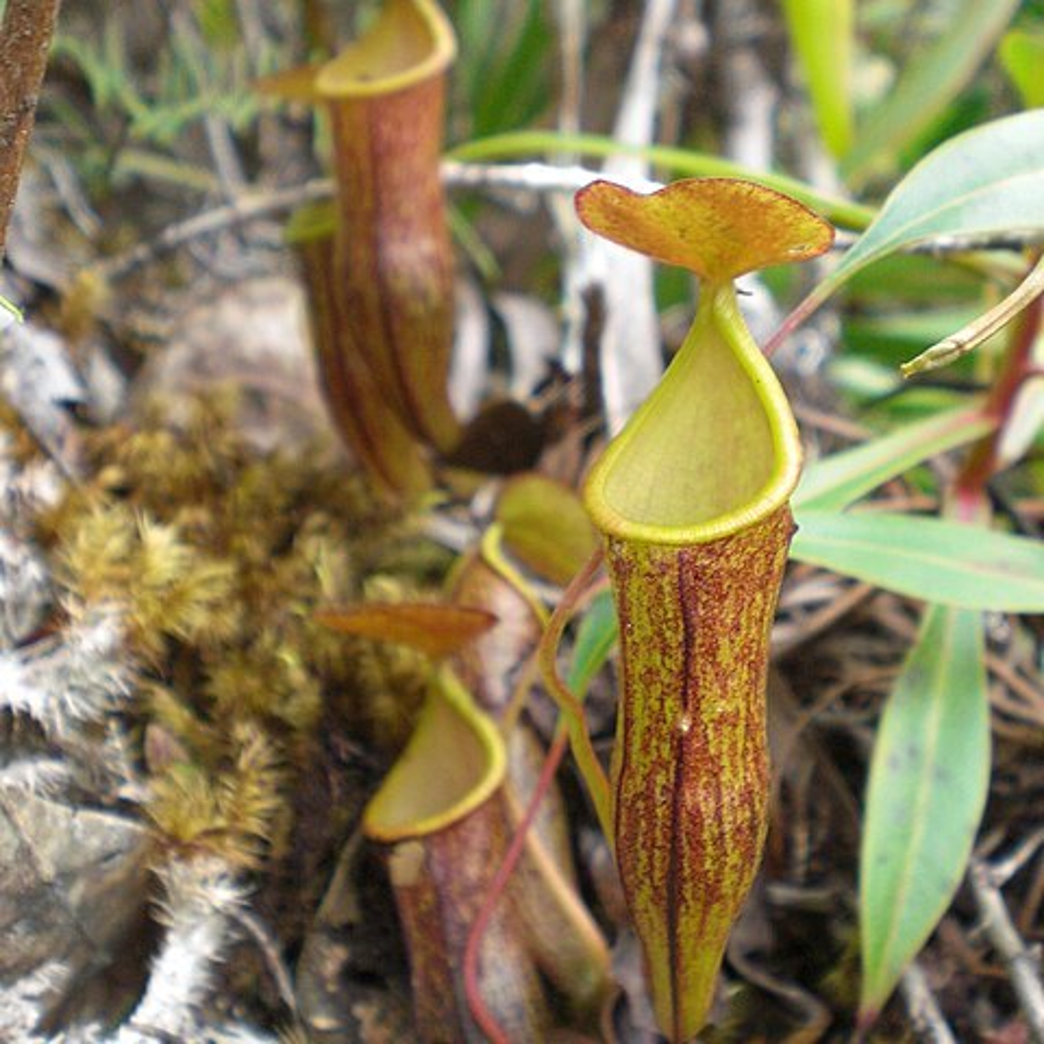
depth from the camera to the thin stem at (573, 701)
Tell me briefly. 30.5 cm from the camera.
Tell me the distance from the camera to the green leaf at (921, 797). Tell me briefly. I'd estimate 34.5 cm.
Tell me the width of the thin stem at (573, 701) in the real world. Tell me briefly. Approximately 0.4 cm.
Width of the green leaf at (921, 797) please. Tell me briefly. 2.3 cm
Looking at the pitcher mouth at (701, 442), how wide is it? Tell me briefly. My estimate is 3.9 cm.
